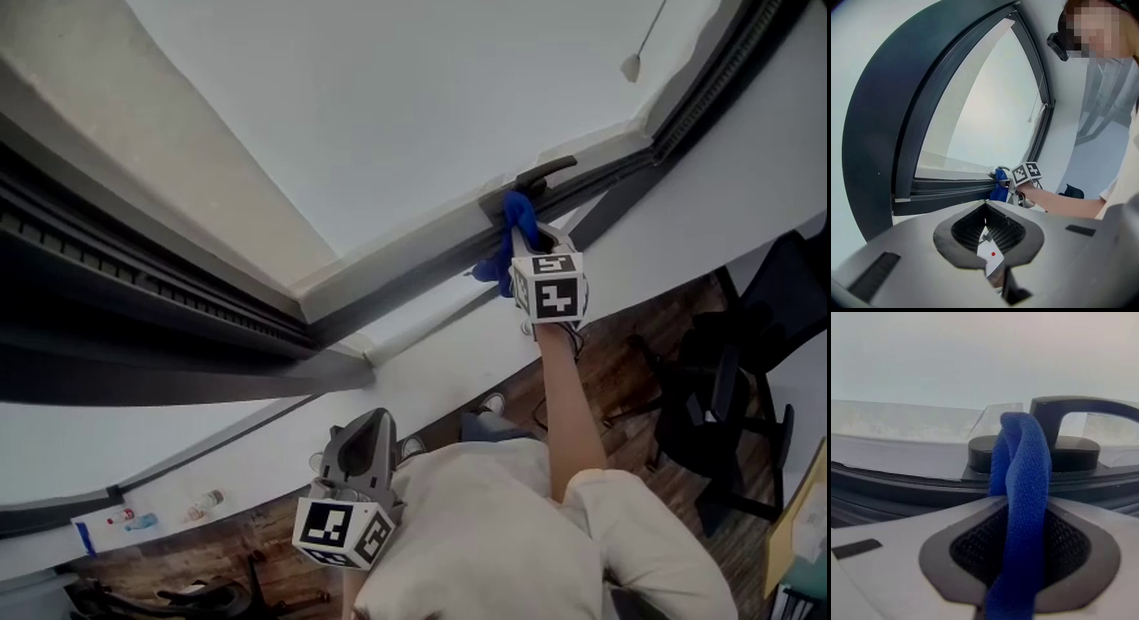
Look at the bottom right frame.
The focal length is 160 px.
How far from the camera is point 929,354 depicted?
0.117 meters

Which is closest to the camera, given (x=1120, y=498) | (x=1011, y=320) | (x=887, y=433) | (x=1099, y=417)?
(x=1011, y=320)

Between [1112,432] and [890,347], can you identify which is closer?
[890,347]

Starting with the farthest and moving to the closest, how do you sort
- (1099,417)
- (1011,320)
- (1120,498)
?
(1099,417) > (1120,498) > (1011,320)

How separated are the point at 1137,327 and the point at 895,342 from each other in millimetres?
245

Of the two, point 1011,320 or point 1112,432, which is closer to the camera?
point 1011,320

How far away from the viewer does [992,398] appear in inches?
5.25

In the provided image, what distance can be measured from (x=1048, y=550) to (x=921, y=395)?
0.161 meters

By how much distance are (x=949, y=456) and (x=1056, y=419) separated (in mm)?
100

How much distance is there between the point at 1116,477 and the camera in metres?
0.114

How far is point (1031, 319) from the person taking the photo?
88 millimetres

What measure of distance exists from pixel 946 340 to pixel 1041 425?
11.0 cm

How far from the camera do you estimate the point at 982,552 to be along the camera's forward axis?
3.43 inches

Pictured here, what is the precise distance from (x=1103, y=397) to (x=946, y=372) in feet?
0.518

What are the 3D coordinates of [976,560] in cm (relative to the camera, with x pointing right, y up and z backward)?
(-0.6, -5.1, -8.4)

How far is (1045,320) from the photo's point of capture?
0.282ft

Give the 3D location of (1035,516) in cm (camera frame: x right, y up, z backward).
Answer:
(2.6, -2.8, -8.3)

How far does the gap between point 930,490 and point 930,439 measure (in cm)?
6.5

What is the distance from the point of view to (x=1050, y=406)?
0.330ft

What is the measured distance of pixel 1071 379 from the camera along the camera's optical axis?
112 mm

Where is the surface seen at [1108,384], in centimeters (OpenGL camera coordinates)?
(12.2, 7.6, -10.8)

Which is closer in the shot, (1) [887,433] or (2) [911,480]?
(2) [911,480]

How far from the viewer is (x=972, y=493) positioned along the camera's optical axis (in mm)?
117
